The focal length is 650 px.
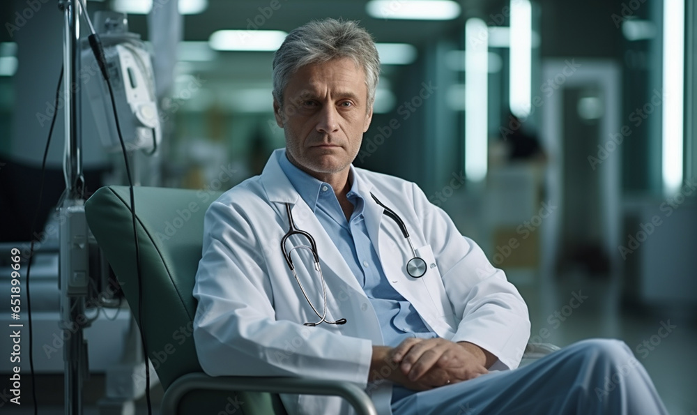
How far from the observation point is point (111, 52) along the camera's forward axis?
2.03 metres

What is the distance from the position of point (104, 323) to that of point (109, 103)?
3.66ft

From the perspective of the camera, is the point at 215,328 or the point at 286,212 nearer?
the point at 215,328

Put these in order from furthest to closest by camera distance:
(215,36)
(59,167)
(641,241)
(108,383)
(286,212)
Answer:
(215,36)
(641,241)
(59,167)
(108,383)
(286,212)

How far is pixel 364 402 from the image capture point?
43.8 inches

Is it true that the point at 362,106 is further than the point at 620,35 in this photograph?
No

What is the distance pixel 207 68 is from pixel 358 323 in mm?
11728

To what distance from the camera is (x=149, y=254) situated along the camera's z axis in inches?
54.0

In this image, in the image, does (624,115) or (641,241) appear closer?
(641,241)

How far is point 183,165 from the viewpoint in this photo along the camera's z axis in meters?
4.12

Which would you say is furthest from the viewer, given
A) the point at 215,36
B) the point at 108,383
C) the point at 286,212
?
the point at 215,36

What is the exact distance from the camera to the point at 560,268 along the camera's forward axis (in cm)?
814

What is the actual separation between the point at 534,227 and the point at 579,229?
146 cm

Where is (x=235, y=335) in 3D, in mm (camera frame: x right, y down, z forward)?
(-212, 240, 1224)

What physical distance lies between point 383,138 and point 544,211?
808cm

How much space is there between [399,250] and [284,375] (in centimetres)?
51

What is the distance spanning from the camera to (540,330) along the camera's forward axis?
3.98 m

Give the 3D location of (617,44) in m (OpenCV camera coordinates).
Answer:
(3.34, -2.03, 8.09)

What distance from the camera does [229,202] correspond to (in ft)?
4.91

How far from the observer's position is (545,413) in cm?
118

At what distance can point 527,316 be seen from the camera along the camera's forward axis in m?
1.58

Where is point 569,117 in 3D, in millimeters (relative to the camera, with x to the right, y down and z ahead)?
(2769, -1129, 8172)

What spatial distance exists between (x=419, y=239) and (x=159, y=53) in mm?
1629
